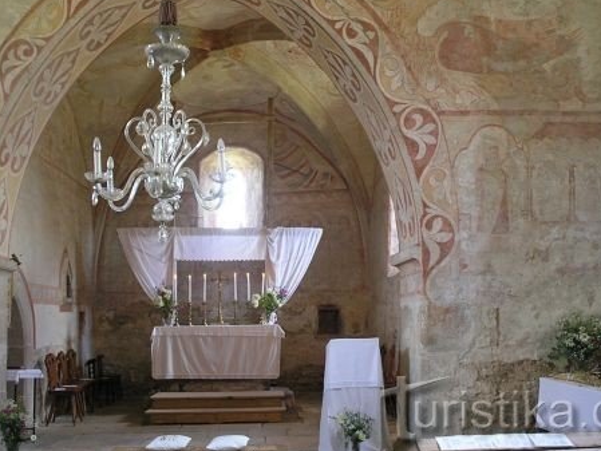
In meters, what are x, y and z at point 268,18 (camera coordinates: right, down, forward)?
(-0.35, -2.23, 9.51)

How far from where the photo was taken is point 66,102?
515 inches

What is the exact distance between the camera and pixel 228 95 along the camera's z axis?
15323mm

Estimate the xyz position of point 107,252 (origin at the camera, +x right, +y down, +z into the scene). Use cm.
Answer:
(-338, 47, 1564)

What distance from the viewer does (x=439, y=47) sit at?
854 centimetres

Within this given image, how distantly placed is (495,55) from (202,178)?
27.0 ft

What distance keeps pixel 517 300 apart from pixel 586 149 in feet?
5.26

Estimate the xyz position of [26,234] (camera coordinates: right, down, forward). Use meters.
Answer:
(-3.53, 0.12, 11.48)

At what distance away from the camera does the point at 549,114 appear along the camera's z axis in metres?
8.50

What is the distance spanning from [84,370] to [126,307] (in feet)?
5.23

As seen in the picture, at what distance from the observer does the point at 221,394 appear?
1162cm

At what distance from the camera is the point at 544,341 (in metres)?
8.30

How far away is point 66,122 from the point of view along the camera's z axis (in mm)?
13116

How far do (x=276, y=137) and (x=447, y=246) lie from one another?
7934mm

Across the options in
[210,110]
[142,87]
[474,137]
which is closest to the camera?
[474,137]

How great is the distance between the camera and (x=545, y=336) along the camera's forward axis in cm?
831

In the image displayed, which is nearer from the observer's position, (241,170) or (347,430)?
(347,430)

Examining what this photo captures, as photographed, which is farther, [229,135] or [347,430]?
[229,135]

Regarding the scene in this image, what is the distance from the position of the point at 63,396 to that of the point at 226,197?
16.8 feet

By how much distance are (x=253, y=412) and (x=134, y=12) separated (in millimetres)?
5170

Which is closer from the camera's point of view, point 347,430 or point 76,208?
point 347,430

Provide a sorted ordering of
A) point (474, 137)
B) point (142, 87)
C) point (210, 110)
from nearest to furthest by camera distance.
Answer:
point (474, 137) < point (142, 87) < point (210, 110)

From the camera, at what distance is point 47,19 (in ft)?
28.2
